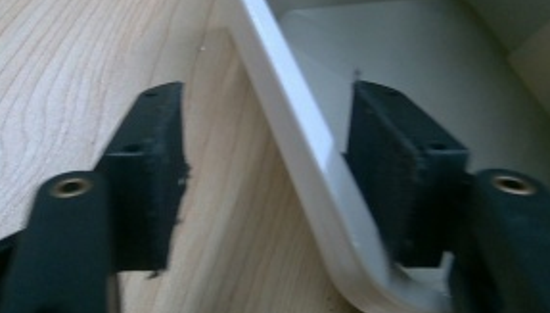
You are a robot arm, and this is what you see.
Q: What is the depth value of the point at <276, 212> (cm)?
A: 15.5
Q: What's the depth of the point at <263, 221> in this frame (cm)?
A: 15.2
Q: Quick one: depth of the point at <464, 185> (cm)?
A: 8.0
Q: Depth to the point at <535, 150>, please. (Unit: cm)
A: 19.1
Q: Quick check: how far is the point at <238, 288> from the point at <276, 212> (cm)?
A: 3.1
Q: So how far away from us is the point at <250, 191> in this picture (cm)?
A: 15.7
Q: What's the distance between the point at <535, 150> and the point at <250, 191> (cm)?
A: 12.8
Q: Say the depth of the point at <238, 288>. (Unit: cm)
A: 13.9
